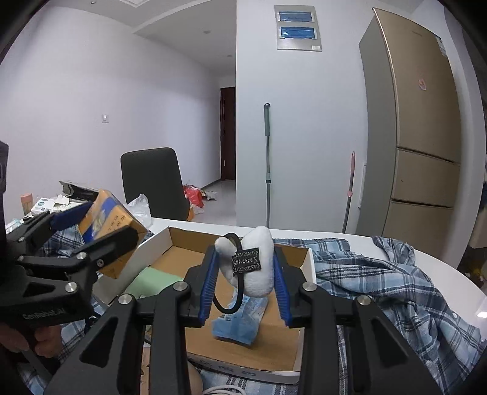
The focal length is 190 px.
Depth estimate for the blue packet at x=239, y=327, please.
Around 14.7 cm
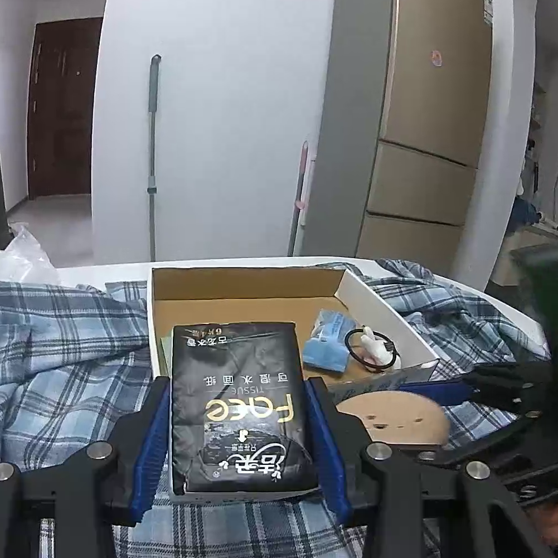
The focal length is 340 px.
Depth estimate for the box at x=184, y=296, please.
Around 37.0 cm
